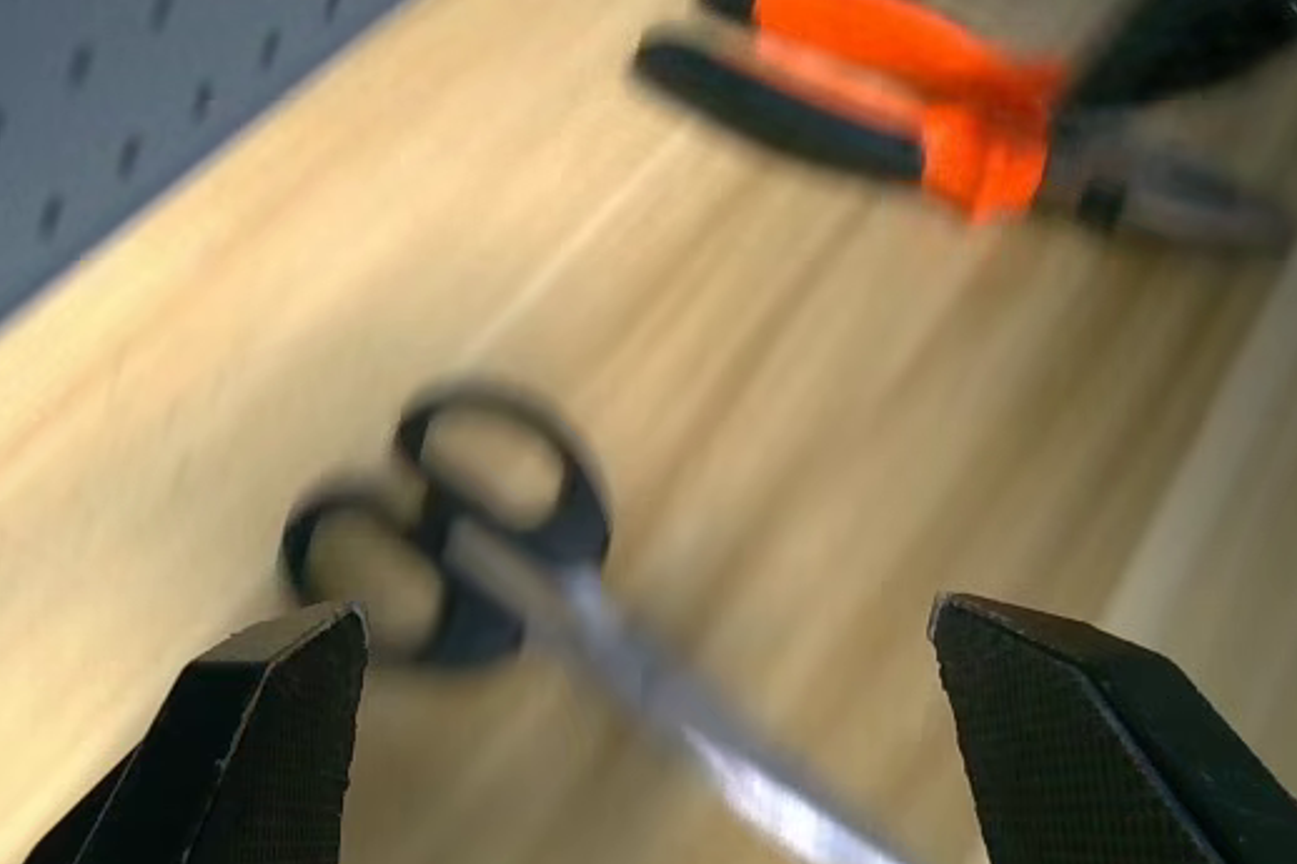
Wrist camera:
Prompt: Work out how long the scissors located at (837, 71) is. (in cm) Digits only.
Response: 15.1

